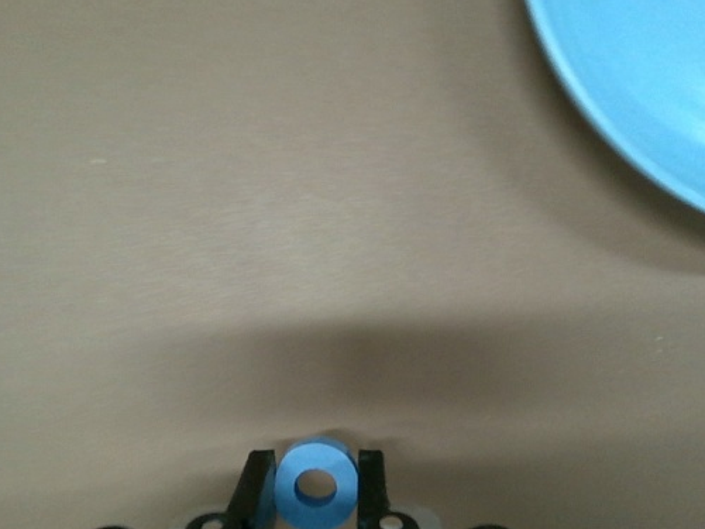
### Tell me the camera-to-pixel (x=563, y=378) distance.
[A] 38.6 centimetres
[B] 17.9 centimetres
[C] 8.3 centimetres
B

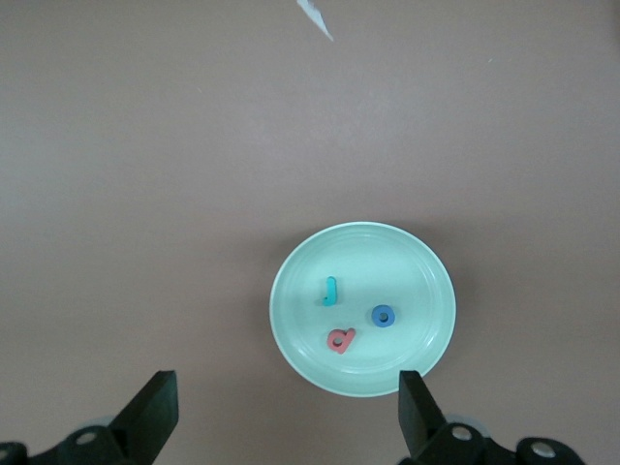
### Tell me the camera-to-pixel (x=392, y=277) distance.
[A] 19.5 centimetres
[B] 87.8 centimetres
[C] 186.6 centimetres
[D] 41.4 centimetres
D

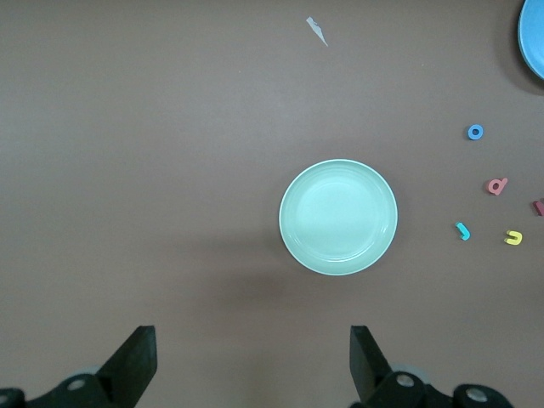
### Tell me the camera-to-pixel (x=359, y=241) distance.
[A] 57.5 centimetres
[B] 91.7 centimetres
A

